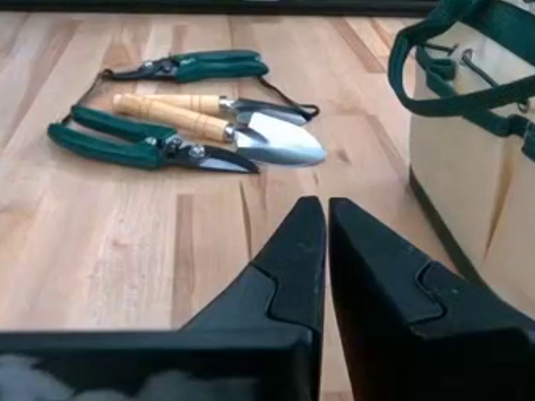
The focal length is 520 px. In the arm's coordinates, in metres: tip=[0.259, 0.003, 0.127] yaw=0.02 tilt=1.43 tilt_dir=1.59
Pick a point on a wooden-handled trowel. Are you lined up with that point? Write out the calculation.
Wooden-handled trowel: pixel (240, 133)
Spot straight below the gripper: below the picture
Gap right in the picture ≈ -0.045 m
Gap up in the picture ≈ 0.274 m
Picture right, in the arm's axes = (cos(yaw), sin(yaw)) = (cos(0.02), sin(0.02)) = (1.000, 0.020)
Picture up, in the arm's axes = (-sin(yaw), cos(yaw)) = (-0.020, 1.000)
Move = gap right × picture right + gap up × picture up = -0.045 × (1.000, 0.020) + 0.274 × (-0.020, 1.000) = (-0.050, 0.273) m
New position = tip + move = (0.259, 0.003) + (-0.050, 0.273) = (0.209, 0.276) m
Distance to move = √((-0.050)² + 0.273²) = 0.278 m
Lined up (within 0.02 m)? 0.278 ≥ 0.02, so no
